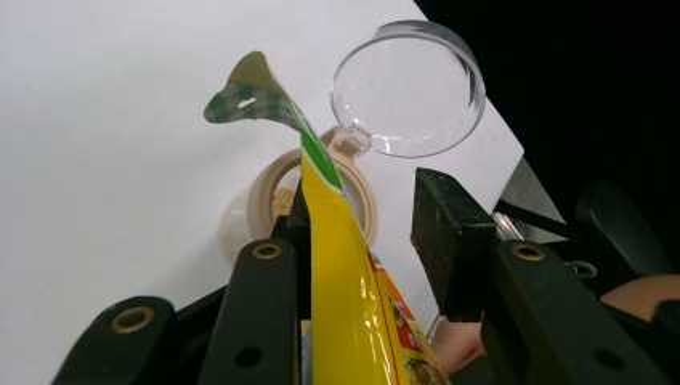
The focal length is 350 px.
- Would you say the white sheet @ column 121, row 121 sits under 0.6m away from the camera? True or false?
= True
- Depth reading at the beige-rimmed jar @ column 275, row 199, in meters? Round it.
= 0.20
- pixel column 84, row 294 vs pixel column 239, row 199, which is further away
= pixel column 239, row 199
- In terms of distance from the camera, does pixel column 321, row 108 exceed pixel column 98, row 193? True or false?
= True
